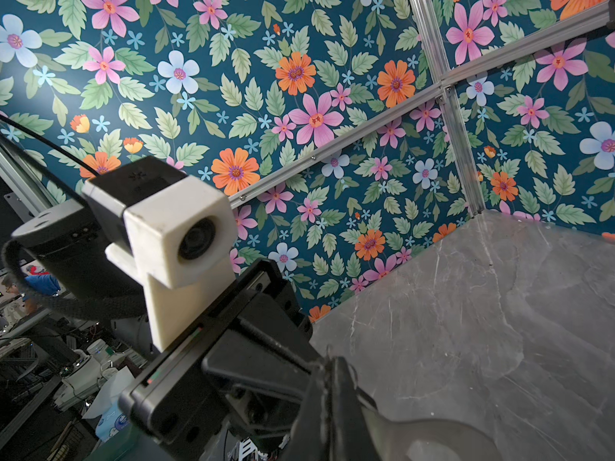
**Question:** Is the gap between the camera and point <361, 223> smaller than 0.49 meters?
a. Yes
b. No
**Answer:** b.

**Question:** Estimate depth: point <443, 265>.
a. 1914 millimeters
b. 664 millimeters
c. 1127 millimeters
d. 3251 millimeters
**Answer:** b.

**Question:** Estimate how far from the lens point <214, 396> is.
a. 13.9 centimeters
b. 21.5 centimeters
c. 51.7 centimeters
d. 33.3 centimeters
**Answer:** a.

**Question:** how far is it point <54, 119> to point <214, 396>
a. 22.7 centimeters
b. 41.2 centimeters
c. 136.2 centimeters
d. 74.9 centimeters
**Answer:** d.

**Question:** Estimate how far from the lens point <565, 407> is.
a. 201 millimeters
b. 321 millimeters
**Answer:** b.

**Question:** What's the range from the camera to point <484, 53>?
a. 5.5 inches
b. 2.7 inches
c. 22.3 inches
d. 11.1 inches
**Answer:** c.

